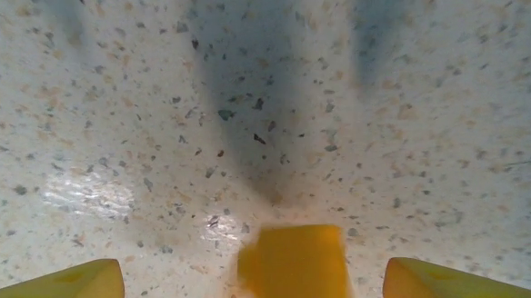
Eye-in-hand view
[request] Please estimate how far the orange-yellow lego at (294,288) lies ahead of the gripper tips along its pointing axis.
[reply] Roughly 0.4 inches
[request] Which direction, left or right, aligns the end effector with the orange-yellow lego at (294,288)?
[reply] Right
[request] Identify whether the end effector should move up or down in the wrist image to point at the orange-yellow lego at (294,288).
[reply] Down
